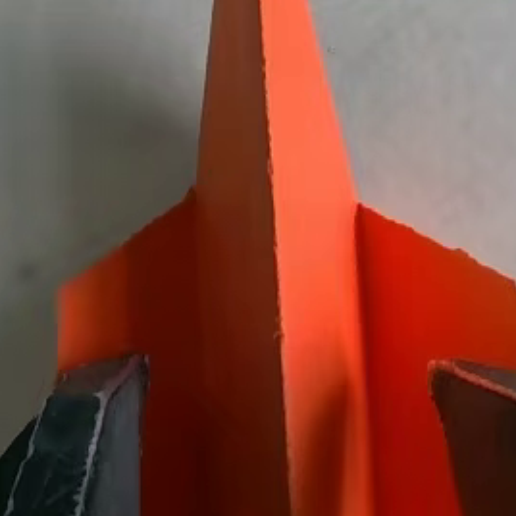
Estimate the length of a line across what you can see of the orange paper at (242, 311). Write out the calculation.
True size ~ 6.0 cm
Opposite edges: (61, 355), (467, 257)
Size in the image = sqrt((467 - 61)**2 + (355 - 257)**2) = 418 px
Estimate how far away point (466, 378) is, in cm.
8.7
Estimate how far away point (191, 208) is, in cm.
12.1
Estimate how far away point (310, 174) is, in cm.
10.2
